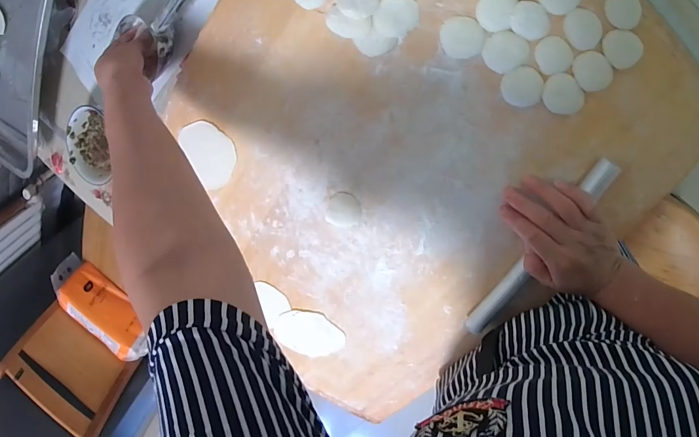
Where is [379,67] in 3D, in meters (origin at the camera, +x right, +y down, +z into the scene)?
(0.026, -0.148, 0.375)

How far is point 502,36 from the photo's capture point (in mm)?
329

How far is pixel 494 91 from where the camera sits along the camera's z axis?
1.171ft

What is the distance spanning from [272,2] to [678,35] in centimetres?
44.7

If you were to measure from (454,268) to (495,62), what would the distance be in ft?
0.788

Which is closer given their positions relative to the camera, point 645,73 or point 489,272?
point 645,73

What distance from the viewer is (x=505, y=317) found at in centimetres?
45.2

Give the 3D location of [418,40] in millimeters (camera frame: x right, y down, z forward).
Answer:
(61, -171, 353)

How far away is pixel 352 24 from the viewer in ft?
1.143

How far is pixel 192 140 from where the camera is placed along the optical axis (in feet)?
1.492

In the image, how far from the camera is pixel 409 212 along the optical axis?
43.8cm

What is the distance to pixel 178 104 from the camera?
1.446ft

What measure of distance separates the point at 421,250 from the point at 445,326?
0.395 ft

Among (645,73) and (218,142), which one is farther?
(218,142)

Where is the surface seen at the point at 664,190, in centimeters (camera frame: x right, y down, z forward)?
(35.6, -3.7, 35.6)

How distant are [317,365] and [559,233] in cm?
40.5

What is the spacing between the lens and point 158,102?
49.2 centimetres

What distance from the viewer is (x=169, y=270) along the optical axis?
0.244 metres

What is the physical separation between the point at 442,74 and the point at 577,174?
17.7 cm

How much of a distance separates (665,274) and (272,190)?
36.92 inches
